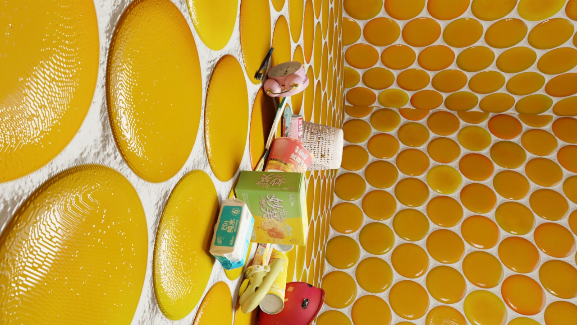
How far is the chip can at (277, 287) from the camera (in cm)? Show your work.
Opposite edges: (283, 252), (269, 314)
Physical size across the view: about 18.9 cm
Size in pixels = sqrt((283 - 269)^2 + (314 - 252)^2) = 64 px
Focal length: about 410 px
Depth = focal length * physical size / size in pixels = 410 * 18.9 / 64 = 121.1 cm
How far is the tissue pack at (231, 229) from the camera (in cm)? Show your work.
Opposite edges: (241, 200), (224, 268)
Physical size across the view: about 15.0 cm
Size in pixels = sqrt((241 - 224)^2 + (268 - 200)^2) = 70 px
Depth = focal length * physical size / size in pixels = 410 * 15.0 / 70 = 87.9 cm
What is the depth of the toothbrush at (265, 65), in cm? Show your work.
Opposite edges: (273, 48), (255, 79)
Physical size across the view: about 9.7 cm
Size in pixels = sqrt((273 - 255)^2 + (79 - 48)^2) = 36 px
Depth = focal length * physical size / size in pixels = 410 * 9.7 / 36 = 110.5 cm
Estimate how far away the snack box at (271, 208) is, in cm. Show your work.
Opposite edges: (271, 171), (272, 244)
Physical size across the view: about 18.0 cm
Size in pixels = sqrt((272 - 271)^2 + (244 - 171)^2) = 73 px
Depth = focal length * physical size / size in pixels = 410 * 18.0 / 73 = 101.1 cm
